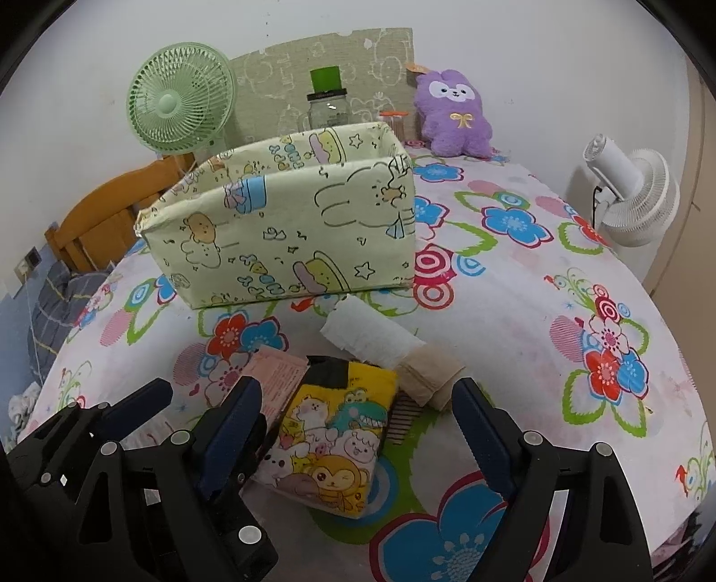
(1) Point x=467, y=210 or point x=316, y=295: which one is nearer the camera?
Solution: point x=316, y=295
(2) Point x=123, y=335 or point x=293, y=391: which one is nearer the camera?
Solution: point x=293, y=391
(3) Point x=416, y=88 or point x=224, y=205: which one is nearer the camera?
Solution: point x=224, y=205
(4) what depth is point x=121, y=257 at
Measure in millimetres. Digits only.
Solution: 724
